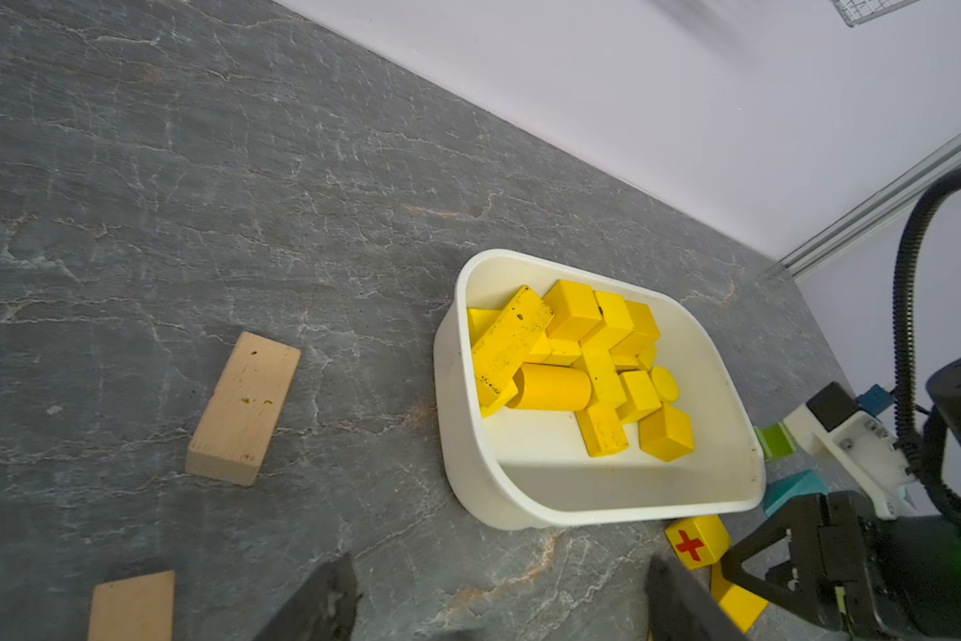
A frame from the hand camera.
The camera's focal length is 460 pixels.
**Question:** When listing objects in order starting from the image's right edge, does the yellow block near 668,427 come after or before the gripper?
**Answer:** before

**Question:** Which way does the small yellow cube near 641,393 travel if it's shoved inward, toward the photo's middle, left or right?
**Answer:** left

